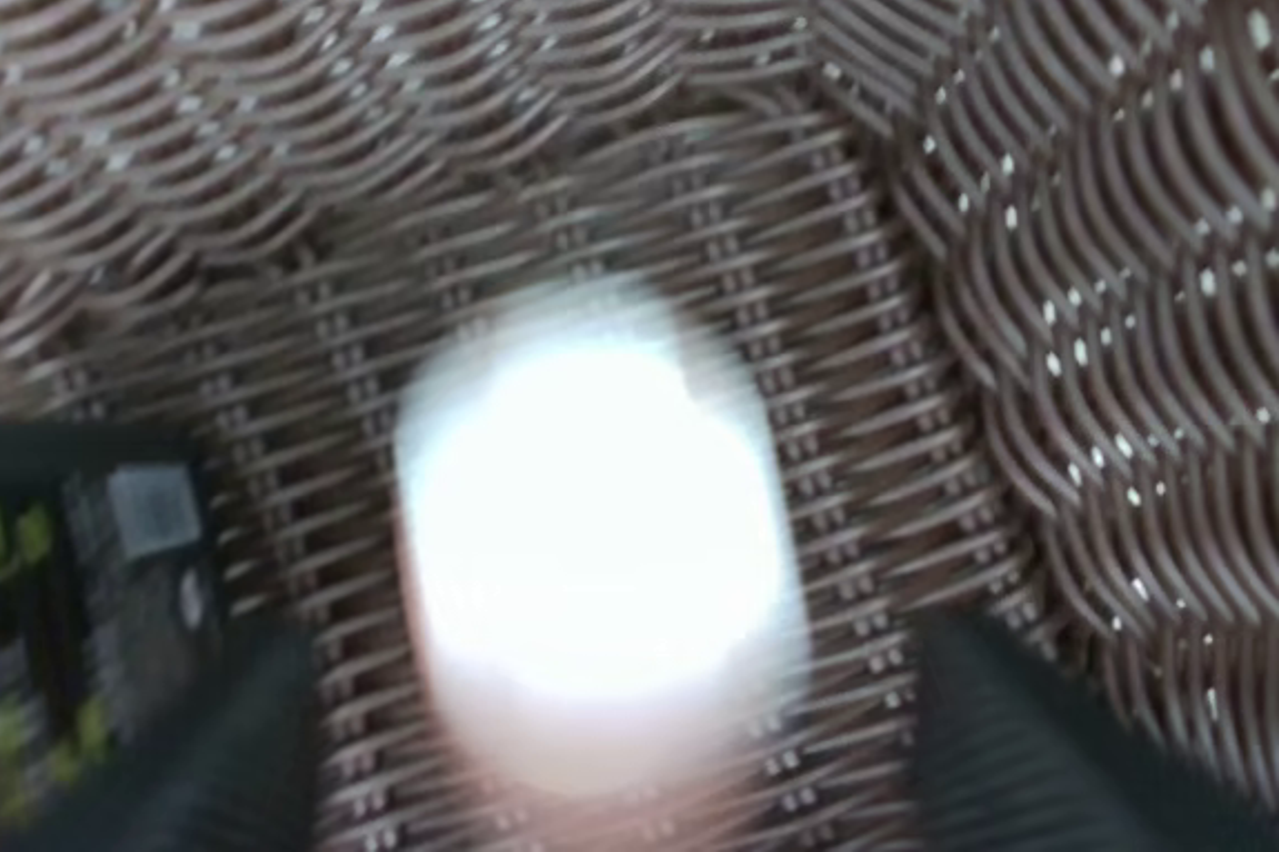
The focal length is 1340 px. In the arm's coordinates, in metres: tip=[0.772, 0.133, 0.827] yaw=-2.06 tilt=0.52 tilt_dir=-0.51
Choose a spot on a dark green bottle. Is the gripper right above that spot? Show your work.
Dark green bottle: at (47, 619)
Going straight down, the gripper lands at: (592, 582)
Error right in the picture ≈ -0.059 m
Error up in the picture ≈ 0.003 m
Picture right, in the arm's axes = (cos(yaw), sin(yaw)) = (cos(-2.06), sin(-2.06)) = (-0.470, -0.883)
Picture up, in the arm's axes = (-sin(yaw), cos(yaw)) = (0.883, -0.470)
Move = error right * picture right + error up * picture up = -0.059 * (-0.470, -0.883) + 0.003 * (0.883, -0.470) = (0.030, 0.051) m
New position = tip + move = (0.772, 0.133) + (0.030, 0.051) = (0.802, 0.184) m
Length of the move = sqrt(0.030^2 + 0.051^2) = 0.059 m
Lined up (within 0.02 m)? 0.059 >= 0.02, so no
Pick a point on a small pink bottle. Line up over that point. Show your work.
Small pink bottle: at (599, 550)
Going straight down, the gripper lands at: (592, 582)
Error right in the picture ≈ 0.001 m
Error up in the picture ≈ 0.005 m
Picture right, in the arm's axes = (cos(yaw), sin(yaw)) = (cos(-2.06), sin(-2.06)) = (-0.470, -0.883)
Picture up, in the arm's axes = (-sin(yaw), cos(yaw)) = (0.883, -0.470)
Move = error right * picture right + error up * picture up = 0.001 * (-0.470, -0.883) + 0.005 * (0.883, -0.470) = (0.004, -0.003) m
New position = tip + move = (0.772, 0.133) + (0.004, -0.003) = (0.776, 0.130) m
Length of the move = sqrt(0.004^2 + (-0.003)^2) = 0.005 m
Lined up to begin with (within 0.02 m)? 0.005 < 0.02, so yes
